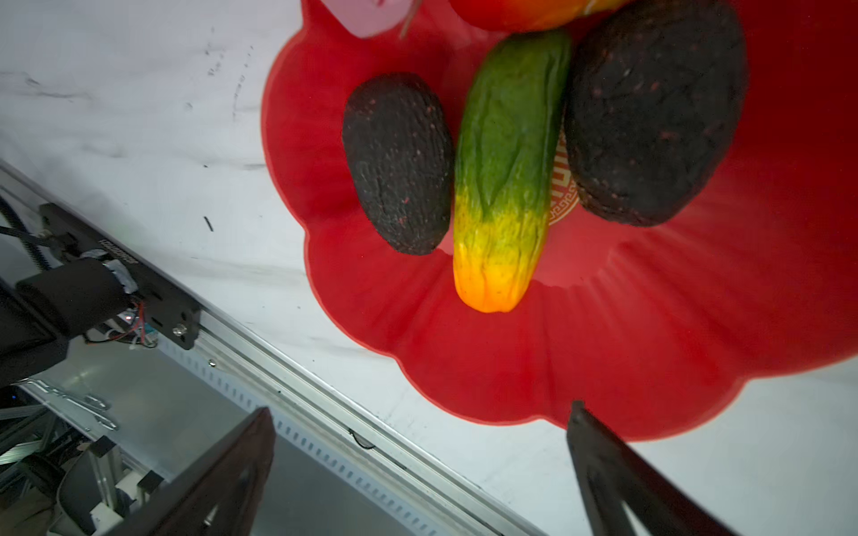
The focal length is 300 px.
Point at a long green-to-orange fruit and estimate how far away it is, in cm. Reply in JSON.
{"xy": [506, 162], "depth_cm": 12.5}
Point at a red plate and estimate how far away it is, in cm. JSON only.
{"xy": [603, 362], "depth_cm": 16.4}
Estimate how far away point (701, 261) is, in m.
0.140
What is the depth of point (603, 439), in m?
0.077
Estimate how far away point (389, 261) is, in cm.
19.6
